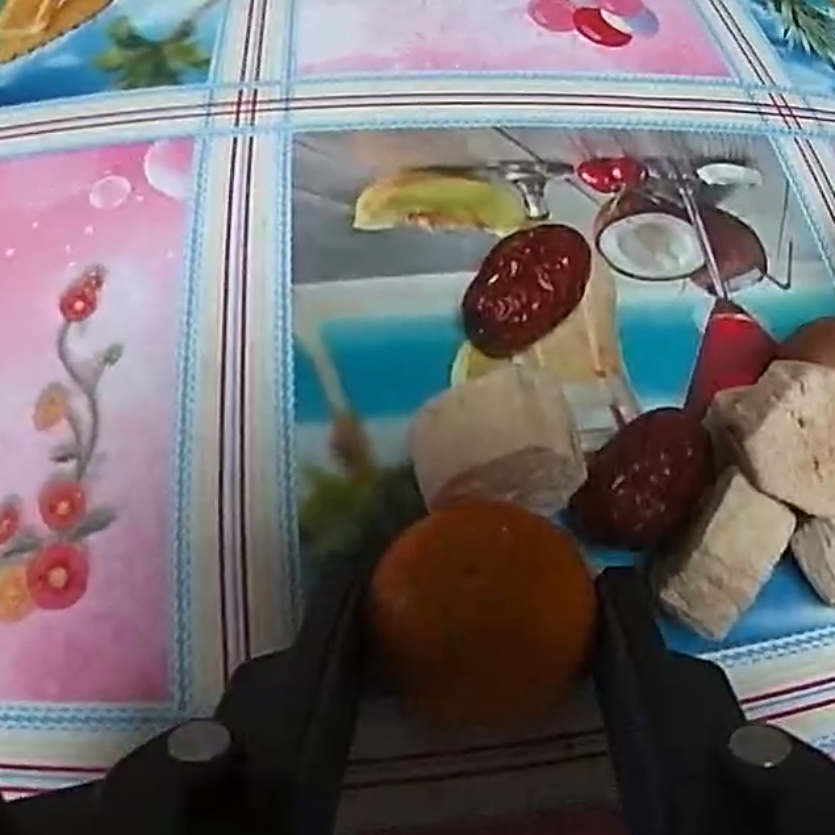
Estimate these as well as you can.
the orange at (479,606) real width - 3.2 cm.
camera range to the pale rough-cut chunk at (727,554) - 11.6 cm.
